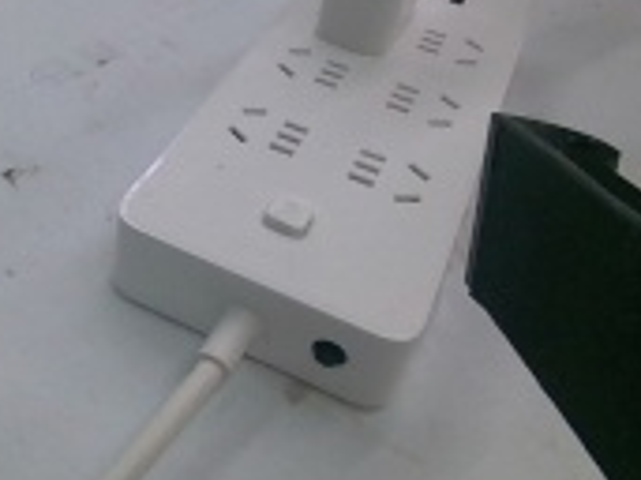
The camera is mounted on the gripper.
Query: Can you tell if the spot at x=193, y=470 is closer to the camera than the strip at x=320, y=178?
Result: Yes
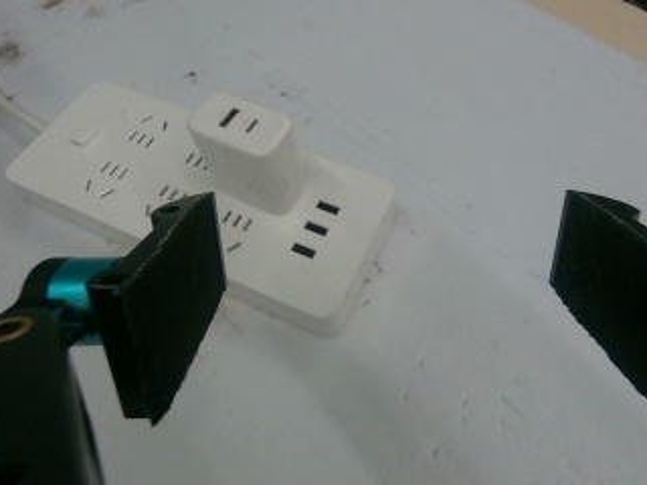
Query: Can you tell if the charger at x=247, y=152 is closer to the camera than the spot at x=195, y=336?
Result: No
